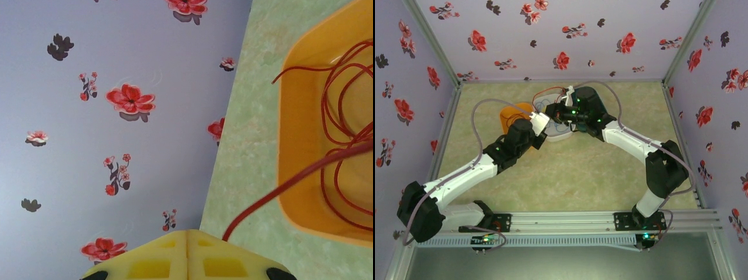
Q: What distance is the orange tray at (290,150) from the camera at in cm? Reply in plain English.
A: The orange tray at (290,150) sits about 33.1cm away.
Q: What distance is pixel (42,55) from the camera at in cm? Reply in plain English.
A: Pixel (42,55) sits about 53.2cm away.
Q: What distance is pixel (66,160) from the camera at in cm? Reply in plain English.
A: Pixel (66,160) sits about 58.6cm away.
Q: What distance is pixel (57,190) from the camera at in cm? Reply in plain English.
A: Pixel (57,190) sits about 59.1cm away.
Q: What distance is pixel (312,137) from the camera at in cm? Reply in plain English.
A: Pixel (312,137) sits about 34.5cm away.
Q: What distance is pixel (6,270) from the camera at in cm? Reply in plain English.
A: Pixel (6,270) sits about 58.7cm away.
